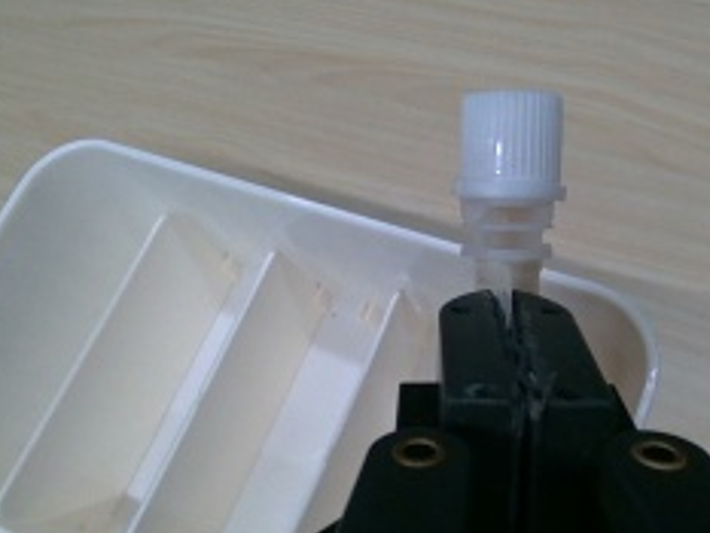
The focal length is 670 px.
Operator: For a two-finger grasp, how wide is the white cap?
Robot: 1.7 centimeters
